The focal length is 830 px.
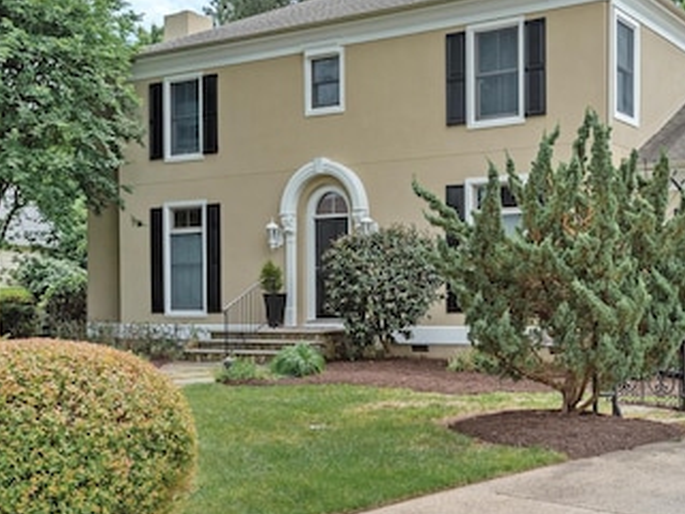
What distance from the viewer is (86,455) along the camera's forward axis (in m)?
4.02

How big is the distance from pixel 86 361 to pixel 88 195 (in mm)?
12897

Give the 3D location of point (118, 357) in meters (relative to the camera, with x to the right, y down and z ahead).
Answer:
(-1.14, 0.52, 4.46)

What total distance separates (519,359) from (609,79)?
6.80 metres

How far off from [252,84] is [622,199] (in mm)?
10737

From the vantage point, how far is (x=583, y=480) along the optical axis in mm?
5438

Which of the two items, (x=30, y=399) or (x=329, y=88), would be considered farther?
(x=329, y=88)

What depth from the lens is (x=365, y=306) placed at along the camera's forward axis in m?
13.1

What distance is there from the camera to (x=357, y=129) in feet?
48.9

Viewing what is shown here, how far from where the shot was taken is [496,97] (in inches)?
525

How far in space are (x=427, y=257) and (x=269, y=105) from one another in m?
5.10

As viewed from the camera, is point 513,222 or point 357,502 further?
point 513,222

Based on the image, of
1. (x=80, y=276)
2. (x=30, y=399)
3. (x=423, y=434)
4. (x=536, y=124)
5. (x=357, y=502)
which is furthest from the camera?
(x=80, y=276)

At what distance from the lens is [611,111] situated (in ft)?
40.2

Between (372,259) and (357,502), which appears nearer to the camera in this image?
(357,502)

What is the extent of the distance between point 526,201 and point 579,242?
2.28ft

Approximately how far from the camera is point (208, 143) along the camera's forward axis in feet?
55.6

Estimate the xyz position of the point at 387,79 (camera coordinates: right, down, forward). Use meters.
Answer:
(0.80, -3.05, 14.52)

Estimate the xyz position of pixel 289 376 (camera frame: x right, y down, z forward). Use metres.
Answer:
(-0.72, 1.68, 11.85)

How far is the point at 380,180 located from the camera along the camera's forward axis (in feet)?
47.7

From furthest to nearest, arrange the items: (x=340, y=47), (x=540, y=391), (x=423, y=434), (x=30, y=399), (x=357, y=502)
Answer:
1. (x=340, y=47)
2. (x=540, y=391)
3. (x=423, y=434)
4. (x=357, y=502)
5. (x=30, y=399)

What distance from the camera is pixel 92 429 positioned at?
4046mm

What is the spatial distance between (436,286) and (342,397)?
166 inches
